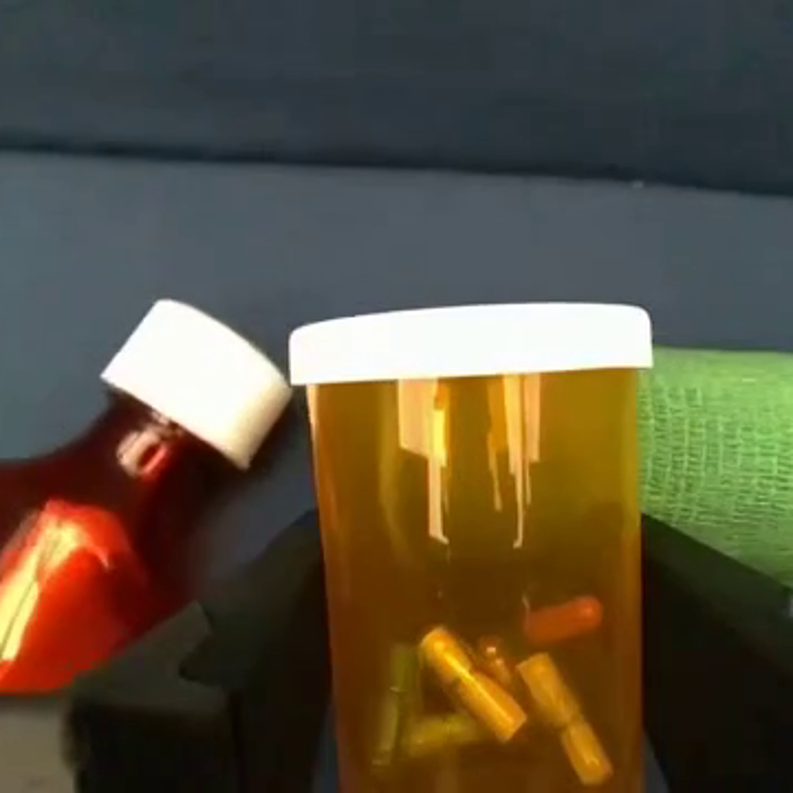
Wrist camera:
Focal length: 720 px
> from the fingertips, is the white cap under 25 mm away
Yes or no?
No.
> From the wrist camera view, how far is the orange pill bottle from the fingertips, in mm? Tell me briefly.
31 mm, roughly.
